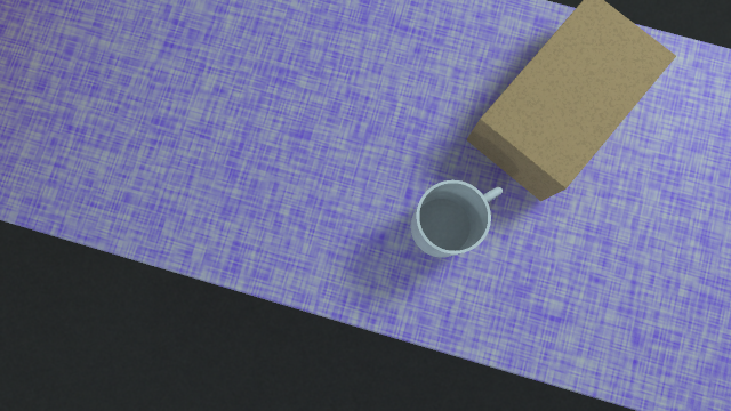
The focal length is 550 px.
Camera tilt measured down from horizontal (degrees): 82°
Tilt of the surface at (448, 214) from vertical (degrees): 90°
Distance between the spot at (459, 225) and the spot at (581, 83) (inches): 9 in
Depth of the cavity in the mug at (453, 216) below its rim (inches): 4 in
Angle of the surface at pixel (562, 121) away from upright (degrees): 90°
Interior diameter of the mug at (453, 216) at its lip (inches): 3 in
